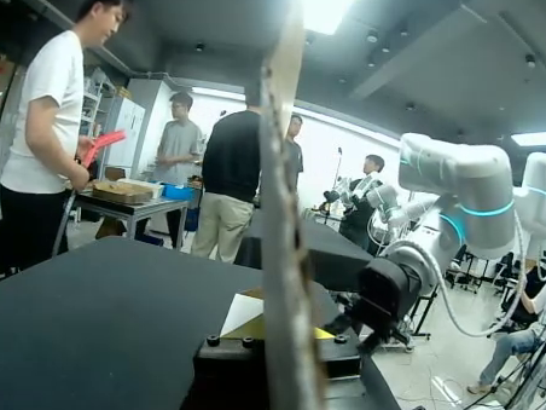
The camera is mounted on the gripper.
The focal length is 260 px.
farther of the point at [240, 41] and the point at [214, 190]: point at [240, 41]
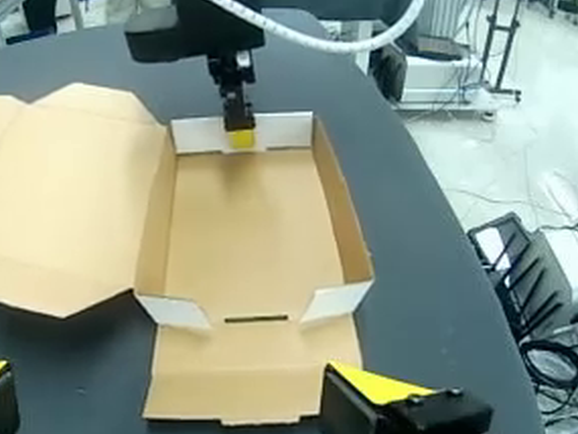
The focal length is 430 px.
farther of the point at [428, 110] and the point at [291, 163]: point at [428, 110]
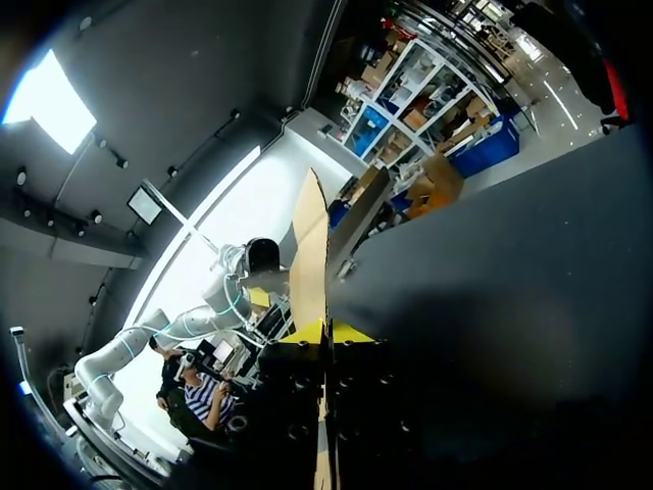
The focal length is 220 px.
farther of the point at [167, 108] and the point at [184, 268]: point at [184, 268]
